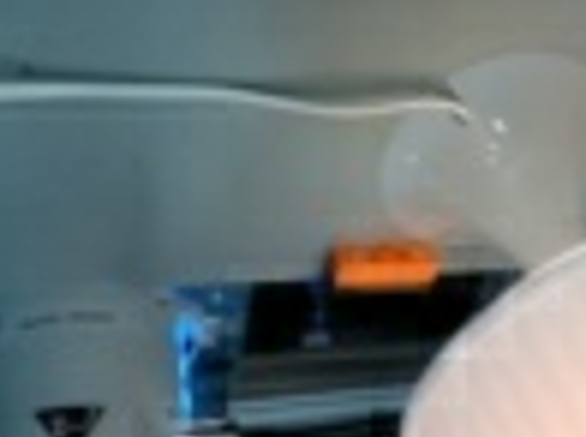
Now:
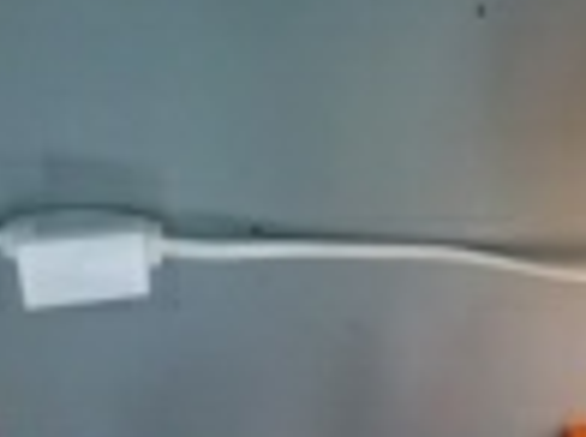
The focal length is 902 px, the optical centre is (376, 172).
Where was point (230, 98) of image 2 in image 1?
out of view
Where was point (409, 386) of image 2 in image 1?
[189, 217]
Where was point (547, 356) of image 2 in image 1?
[315, 185]
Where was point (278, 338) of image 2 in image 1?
[56, 177]
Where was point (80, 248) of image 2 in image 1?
out of view
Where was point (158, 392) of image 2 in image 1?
out of view
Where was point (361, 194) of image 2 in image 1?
[133, 36]
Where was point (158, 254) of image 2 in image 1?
out of view
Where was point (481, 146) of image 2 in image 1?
out of view
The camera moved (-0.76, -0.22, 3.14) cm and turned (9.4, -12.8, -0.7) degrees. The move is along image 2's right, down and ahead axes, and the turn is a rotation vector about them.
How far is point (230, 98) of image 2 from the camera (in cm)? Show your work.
Match in image 1: out of view, so can't triangulate
Depth ≈ 33.0 cm
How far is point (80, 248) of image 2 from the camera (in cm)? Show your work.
Match in image 1: out of view, so can't triangulate
Depth ≈ 33.6 cm
